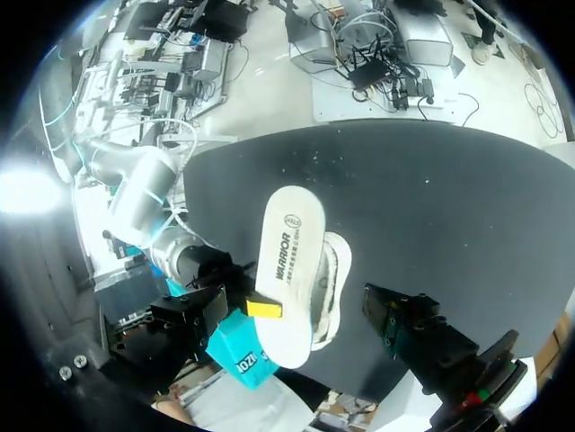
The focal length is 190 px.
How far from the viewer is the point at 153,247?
10.88 inches

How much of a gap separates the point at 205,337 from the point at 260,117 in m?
1.446

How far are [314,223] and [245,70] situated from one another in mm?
1749

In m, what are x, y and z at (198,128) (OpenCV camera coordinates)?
(-1.124, -1.085, 1.763)

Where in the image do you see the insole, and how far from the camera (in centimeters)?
(287,261), 18.2 centimeters

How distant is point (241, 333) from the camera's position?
0.368 m

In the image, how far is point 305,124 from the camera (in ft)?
3.420

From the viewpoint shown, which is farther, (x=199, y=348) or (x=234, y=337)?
(x=234, y=337)

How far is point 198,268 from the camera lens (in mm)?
221

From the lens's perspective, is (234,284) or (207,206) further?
(207,206)

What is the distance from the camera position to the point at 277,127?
3.820ft

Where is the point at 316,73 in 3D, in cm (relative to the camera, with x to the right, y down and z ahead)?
(11.5, -84.0, 81.5)

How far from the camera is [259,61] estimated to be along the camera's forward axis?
1.112 meters

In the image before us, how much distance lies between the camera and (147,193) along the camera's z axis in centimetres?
24.0

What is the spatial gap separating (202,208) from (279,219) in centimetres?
46.7

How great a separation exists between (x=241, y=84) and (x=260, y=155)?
1458mm

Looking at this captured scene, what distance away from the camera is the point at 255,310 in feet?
0.640

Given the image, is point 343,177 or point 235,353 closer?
point 343,177
